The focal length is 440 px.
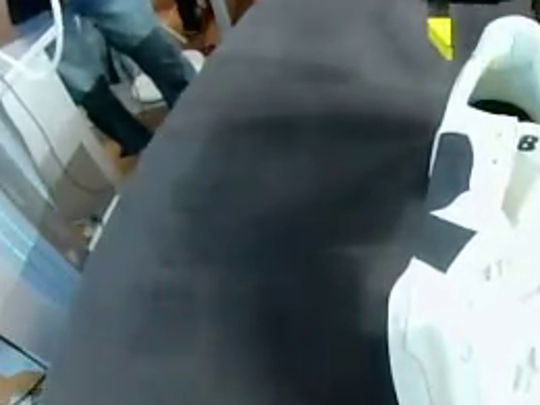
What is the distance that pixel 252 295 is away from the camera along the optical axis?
0.304 meters

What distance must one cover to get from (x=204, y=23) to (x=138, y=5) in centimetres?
115.9

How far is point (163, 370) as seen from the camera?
290 millimetres

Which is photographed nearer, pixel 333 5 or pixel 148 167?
pixel 148 167

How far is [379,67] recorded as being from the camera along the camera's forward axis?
1.435 feet

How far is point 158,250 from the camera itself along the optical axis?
36.0 cm

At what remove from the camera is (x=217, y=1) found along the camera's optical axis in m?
1.585

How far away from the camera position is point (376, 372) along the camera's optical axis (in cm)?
24.4

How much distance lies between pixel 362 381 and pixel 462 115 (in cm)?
16.9

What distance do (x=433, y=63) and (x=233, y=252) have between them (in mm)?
280

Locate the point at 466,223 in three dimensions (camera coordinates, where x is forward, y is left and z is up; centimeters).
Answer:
(19.9, -9.6, -0.9)

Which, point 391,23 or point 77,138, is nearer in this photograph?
point 391,23

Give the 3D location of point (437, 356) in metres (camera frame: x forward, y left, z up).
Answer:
(0.186, -0.078, -0.073)

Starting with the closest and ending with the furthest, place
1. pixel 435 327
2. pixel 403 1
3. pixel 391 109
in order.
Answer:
pixel 435 327
pixel 391 109
pixel 403 1

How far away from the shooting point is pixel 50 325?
643 mm

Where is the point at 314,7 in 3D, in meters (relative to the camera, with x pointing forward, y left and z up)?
(0.570, -0.042, 0.272)

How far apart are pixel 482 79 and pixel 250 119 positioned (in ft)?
0.744

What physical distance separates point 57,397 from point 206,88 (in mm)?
348

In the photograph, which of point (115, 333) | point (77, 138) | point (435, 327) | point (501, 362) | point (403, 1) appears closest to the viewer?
point (501, 362)

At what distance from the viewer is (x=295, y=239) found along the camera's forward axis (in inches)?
12.73

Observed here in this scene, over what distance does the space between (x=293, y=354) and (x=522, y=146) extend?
0.188 meters

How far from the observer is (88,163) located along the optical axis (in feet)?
4.217
